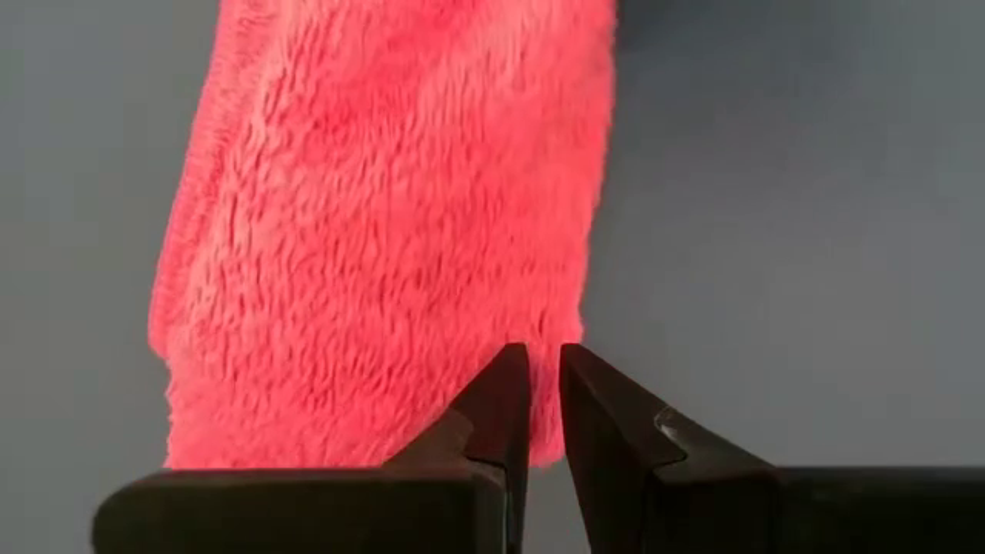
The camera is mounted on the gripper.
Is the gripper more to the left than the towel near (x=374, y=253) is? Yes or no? no
